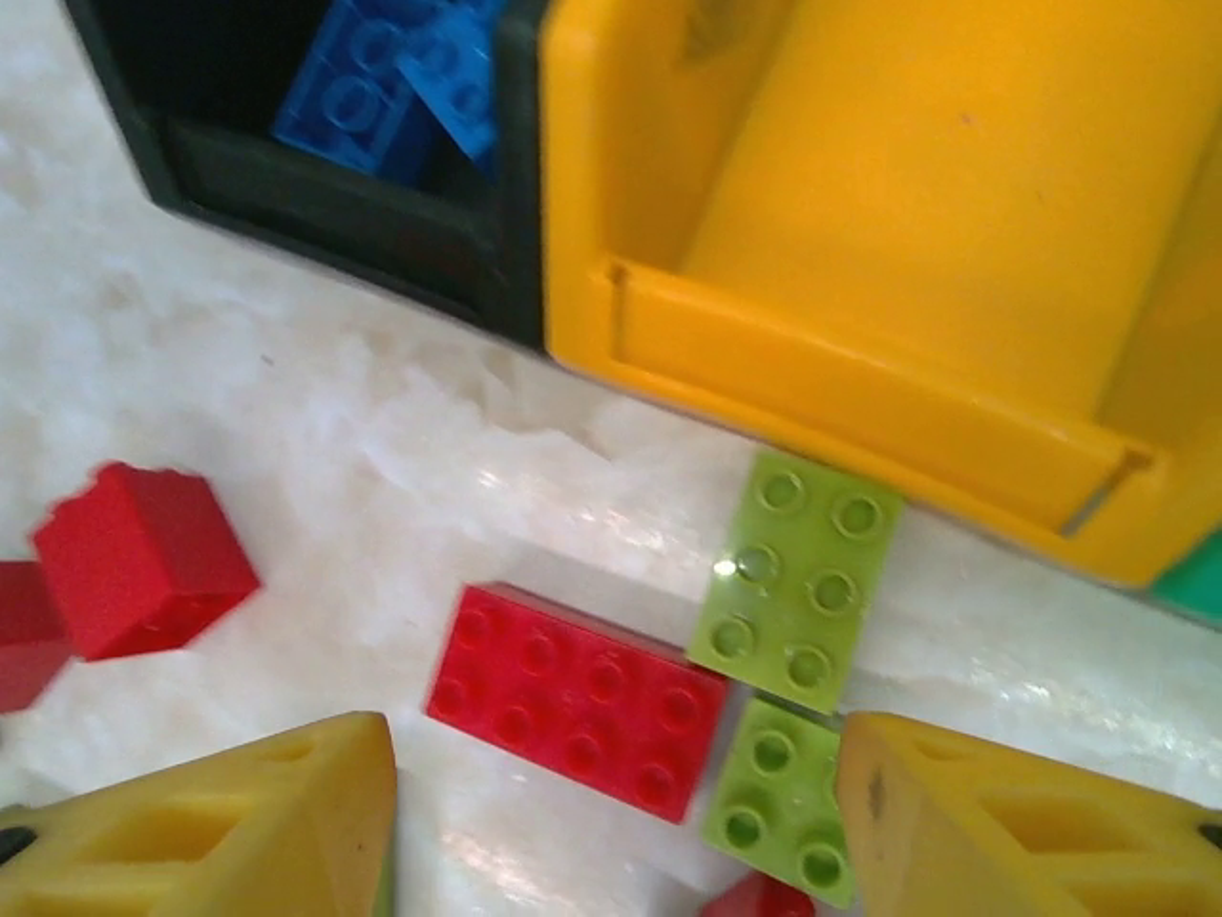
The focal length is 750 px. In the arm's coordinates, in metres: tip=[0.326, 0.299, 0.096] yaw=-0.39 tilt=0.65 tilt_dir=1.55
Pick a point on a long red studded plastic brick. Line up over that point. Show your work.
Long red studded plastic brick: at (587, 698)
Spot straight below the gripper: (699, 680)
Gap right in the picture ≈ -0.024 m
Gap up in the picture ≈ -0.004 m
Picture right, in the arm's axes = (cos(yaw), sin(yaw)) = (cos(-0.39), sin(-0.39)) = (0.925, -0.380)
Picture up, in the arm's axes = (-sin(yaw), cos(yaw)) = (0.380, 0.925)
Move = gap right * picture right + gap up * picture up = -0.024 * (0.925, -0.380) + (-0.004) * (0.380, 0.925) = (-0.024, 0.005) m
Goal = tip + move = (0.326, 0.299) + (-0.024, 0.005) = (0.302, 0.304) m
Length of the move = sqrt((-0.024)^2 + 0.005^2) = 0.025 m
Already lined up (within 0.02 m)? 0.025 >= 0.02, so no
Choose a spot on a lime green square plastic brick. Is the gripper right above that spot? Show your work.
Lime green square plastic brick: at (799, 564)
Spot straight below the gripper: (699, 680)
Gap right in the picture ≈ 0.021 m
Gap up in the picture ≈ 0.024 m
Picture right, in the arm's axes = (cos(yaw), sin(yaw)) = (cos(-0.39), sin(-0.39)) = (0.925, -0.380)
Picture up, in the arm's axes = (-sin(yaw), cos(yaw)) = (0.380, 0.925)
Move = gap right * picture right + gap up * picture up = 0.021 * (0.925, -0.380) + 0.024 * (0.380, 0.925) = (0.029, 0.014) m
Goal = tip + move = (0.326, 0.299) + (0.029, 0.014) = (0.355, 0.313) m
Length of the move = sqrt(0.029^2 + 0.014^2) = 0.032 m
Lined up (within 0.02 m)? 0.032 >= 0.02, so no
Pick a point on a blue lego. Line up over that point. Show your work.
Blue lego: at (350, 113)
Spot straight below the gripper: (699, 680)
Gap right in the picture ≈ -0.084 m
Gap up in the picture ≈ 0.138 m
Picture right, in the arm's axes = (cos(yaw), sin(yaw)) = (cos(-0.39), sin(-0.39)) = (0.925, -0.380)
Picture up, in the arm's axes = (-sin(yaw), cos(yaw)) = (0.380, 0.925)
Move = gap right * picture right + gap up * picture up = -0.084 * (0.925, -0.380) + 0.138 * (0.380, 0.925) = (-0.025, 0.160) m
Goal = tip + move = (0.326, 0.299) + (-0.025, 0.160) = (0.301, 0.459) m
Length of the move = sqrt((-0.025)^2 + 0.160^2) = 0.162 m
Already lined up (within 0.02 m)? 0.162 >= 0.02, so no
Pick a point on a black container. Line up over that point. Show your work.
Black container: at (197, 75)
Spot straight below the gripper: (699, 680)
Gap right in the picture ≈ -0.116 m
Gap up in the picture ≈ 0.144 m
Picture right, in the arm's axes = (cos(yaw), sin(yaw)) = (cos(-0.39), sin(-0.39)) = (0.925, -0.380)
Picture up, in the arm's axes = (-sin(yaw), cos(yaw)) = (0.380, 0.925)
Move = gap right * picture right + gap up * picture up = -0.116 * (0.925, -0.380) + 0.144 * (0.380, 0.925) = (-0.053, 0.177) m
Goal = tip + move = (0.326, 0.299) + (-0.053, 0.177) = (0.273, 0.476) m
Length of the move = sqrt((-0.053)^2 + 0.177^2) = 0.185 m
Already lined up (within 0.02 m)? 0.185 >= 0.02, so no
